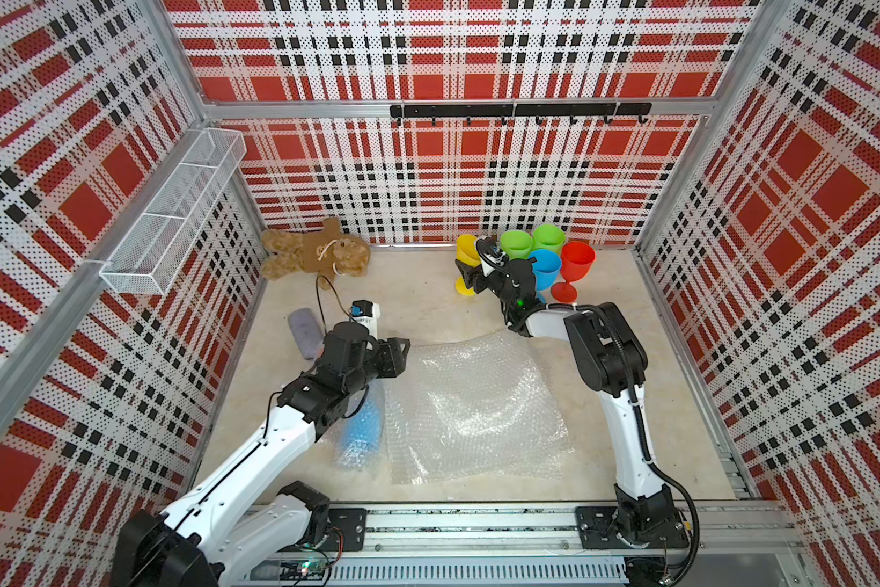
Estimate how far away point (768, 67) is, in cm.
79.8
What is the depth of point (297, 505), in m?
0.636
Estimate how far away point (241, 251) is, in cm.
112.5
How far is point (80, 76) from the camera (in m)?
0.624
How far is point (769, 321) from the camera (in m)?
0.801
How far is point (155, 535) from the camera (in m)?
0.429
